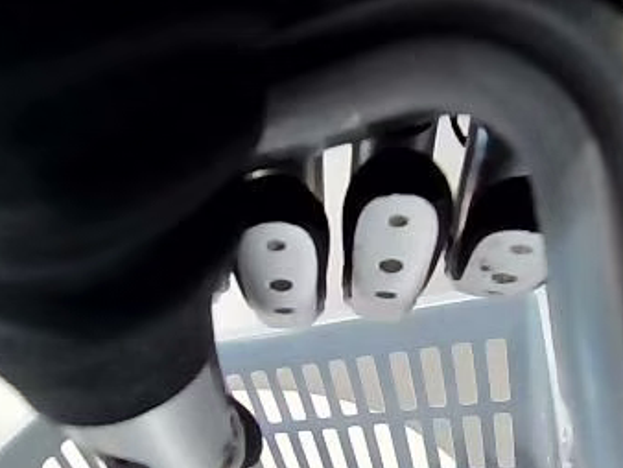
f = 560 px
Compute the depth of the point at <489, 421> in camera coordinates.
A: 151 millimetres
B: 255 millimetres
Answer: B
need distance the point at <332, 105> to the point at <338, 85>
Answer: 2 millimetres
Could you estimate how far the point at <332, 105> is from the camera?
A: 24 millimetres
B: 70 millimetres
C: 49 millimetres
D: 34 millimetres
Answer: B
